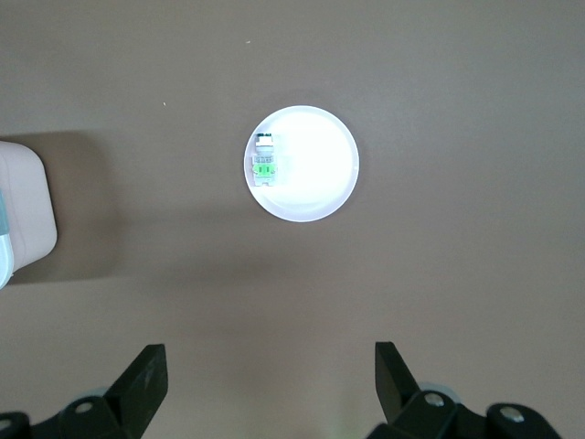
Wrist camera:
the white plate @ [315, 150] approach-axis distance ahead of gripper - 42.8 cm
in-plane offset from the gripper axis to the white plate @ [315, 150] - right 4.9 cm, up 12.5 cm
